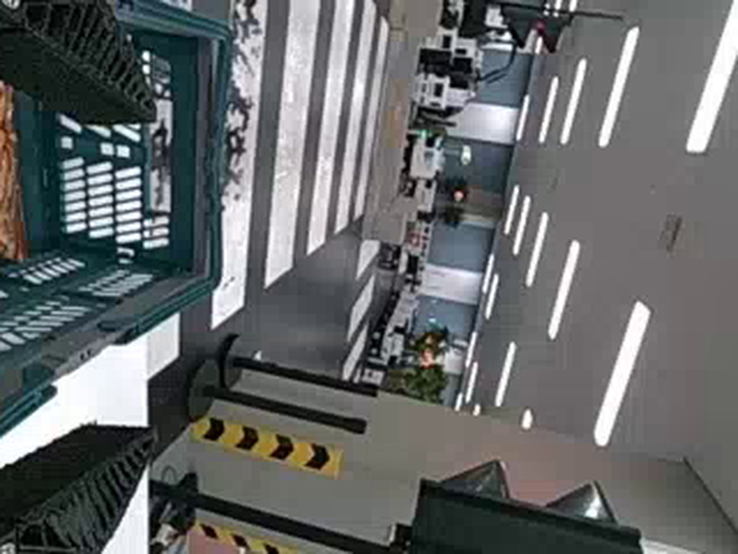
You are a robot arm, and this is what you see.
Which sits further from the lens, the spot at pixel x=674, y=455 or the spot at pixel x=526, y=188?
The spot at pixel x=526, y=188

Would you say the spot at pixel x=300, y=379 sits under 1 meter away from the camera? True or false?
False

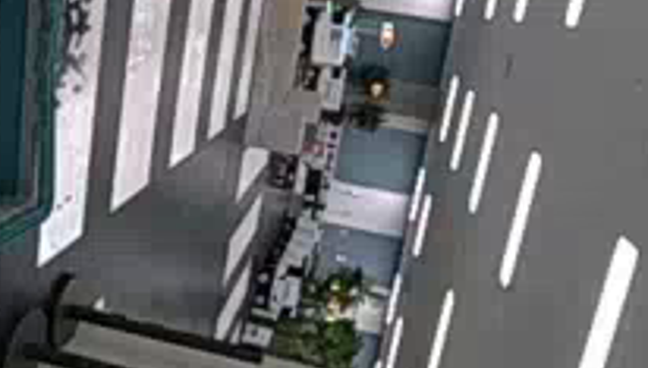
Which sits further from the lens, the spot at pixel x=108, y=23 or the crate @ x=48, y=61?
The spot at pixel x=108, y=23

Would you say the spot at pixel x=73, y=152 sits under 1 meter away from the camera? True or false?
False

